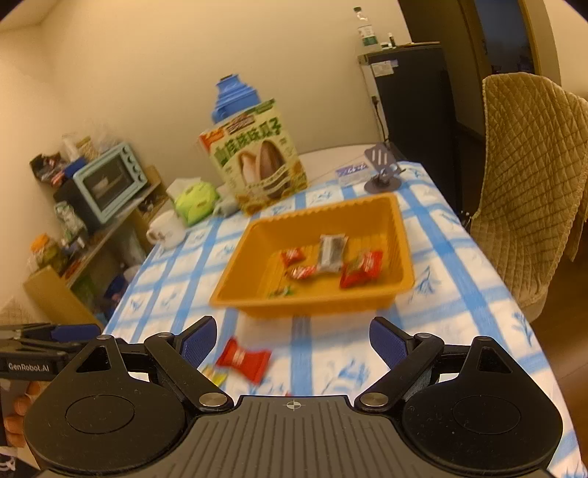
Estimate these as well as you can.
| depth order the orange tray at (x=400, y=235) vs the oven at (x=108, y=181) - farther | The oven |
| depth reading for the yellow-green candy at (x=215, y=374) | 35 cm |
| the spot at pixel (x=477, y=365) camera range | 6 cm |
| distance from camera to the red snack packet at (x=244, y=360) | 33 cm |
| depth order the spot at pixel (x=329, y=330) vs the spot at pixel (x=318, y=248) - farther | The spot at pixel (x=318, y=248) |
